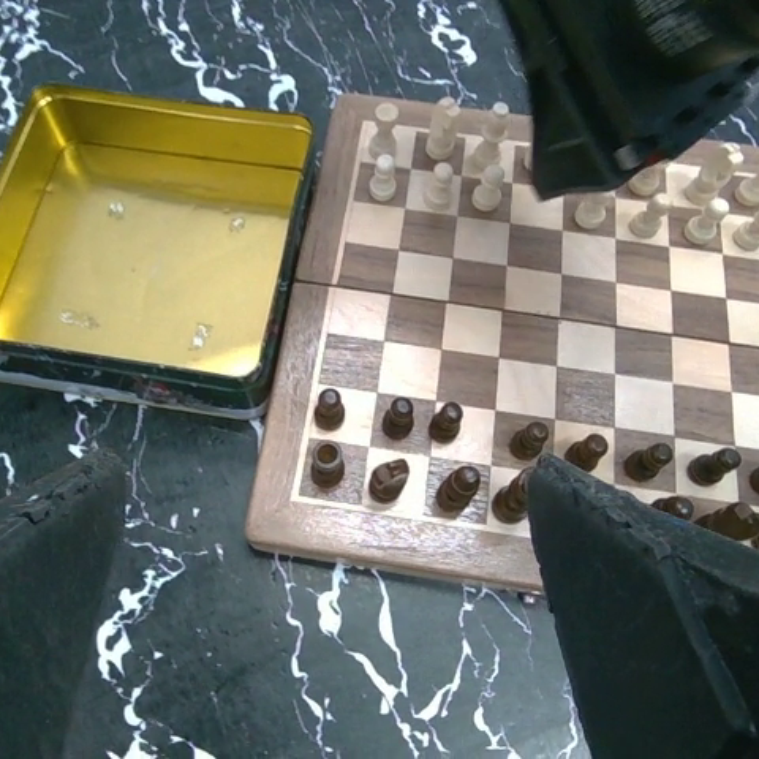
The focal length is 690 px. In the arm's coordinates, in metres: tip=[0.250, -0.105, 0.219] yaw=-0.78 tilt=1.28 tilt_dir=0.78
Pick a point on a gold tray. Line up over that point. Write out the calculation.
Gold tray: at (122, 256)
Going straight down, the gripper lands at: (321, 587)
Error right in the picture ≈ -0.121 m
Error up in the picture ≈ 0.190 m
Picture right, in the arm's axes = (cos(yaw), sin(yaw)) = (cos(-0.78), sin(-0.78)) = (0.711, -0.703)
Picture up, in the arm's axes = (-sin(yaw), cos(yaw)) = (0.703, 0.711)
Move = error right · picture right + error up · picture up = -0.121 · (0.711, -0.703) + 0.190 · (0.703, 0.711) = (0.048, 0.220) m
Target = tip + move = (0.250, -0.105) + (0.048, 0.220) = (0.298, 0.115) m
Length of the move = √(0.048² + 0.220²) = 0.225 m
Lined up before the move (within 0.02 m)? 0.225 ≥ 0.02, so no
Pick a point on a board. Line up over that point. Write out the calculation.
Board: at (639, 340)
Going straight down, the gripper lands at: (321, 587)
Error right in the picture ≈ 0.170 m
Error up in the picture ≈ 0.124 m
Picture right, in the arm's axes = (cos(yaw), sin(yaw)) = (cos(-0.78), sin(-0.78)) = (0.711, -0.703)
Picture up, in the arm's axes = (-sin(yaw), cos(yaw)) = (0.703, 0.711)
Move = error right · picture right + error up · picture up = 0.170 · (0.711, -0.703) + 0.124 · (0.703, 0.711) = (0.208, -0.031) m
Target = tip + move = (0.250, -0.105) + (0.208, -0.031) = (0.458, -0.136) m
Length of the move = √(0.208² + (-0.031)²) = 0.210 m
Lined up before the move (within 0.02 m)? 0.210 ≥ 0.02, so no
